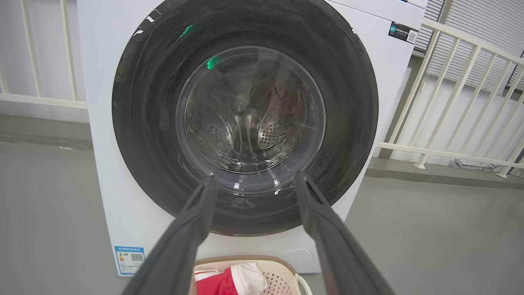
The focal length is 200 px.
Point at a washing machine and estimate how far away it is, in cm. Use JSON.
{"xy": [242, 87], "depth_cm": 37.0}
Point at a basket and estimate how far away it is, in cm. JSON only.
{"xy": [283, 277], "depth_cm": 43.8}
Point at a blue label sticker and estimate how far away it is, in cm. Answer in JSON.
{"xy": [129, 254], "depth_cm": 43.8}
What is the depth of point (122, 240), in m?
0.418
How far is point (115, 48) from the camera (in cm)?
27.8
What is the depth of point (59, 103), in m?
0.869
